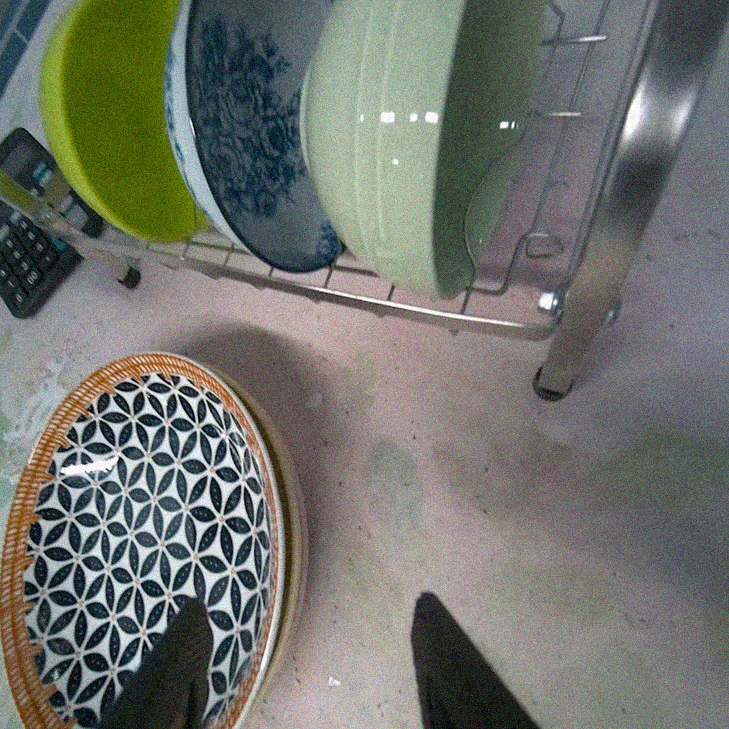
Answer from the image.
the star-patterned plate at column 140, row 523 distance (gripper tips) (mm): 193
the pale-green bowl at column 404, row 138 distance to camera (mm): 105
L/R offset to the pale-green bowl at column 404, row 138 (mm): 27 right
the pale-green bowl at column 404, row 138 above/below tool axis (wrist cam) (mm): 92 up
